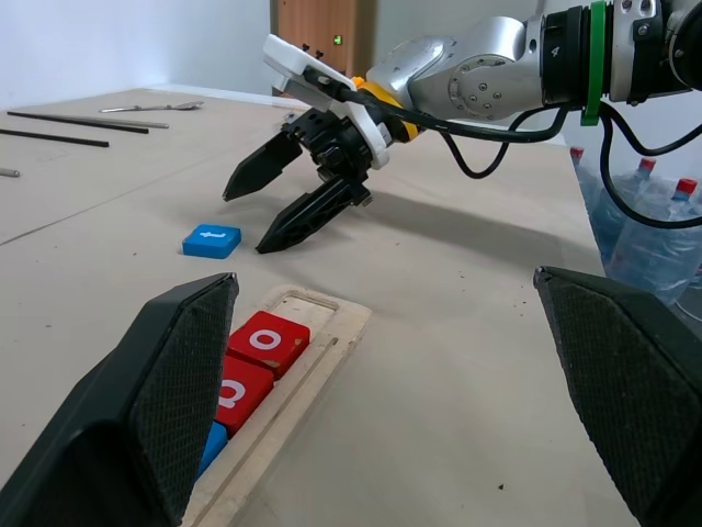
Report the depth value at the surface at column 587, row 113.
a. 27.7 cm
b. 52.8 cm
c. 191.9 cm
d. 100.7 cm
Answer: a
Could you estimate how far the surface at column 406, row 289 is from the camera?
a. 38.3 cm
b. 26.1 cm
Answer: b
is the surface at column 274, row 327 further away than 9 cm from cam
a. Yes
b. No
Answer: a
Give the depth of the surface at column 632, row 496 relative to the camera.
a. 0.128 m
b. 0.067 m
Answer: b
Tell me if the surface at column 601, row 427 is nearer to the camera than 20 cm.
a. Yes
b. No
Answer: a
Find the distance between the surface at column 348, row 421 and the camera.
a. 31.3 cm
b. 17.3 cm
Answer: b
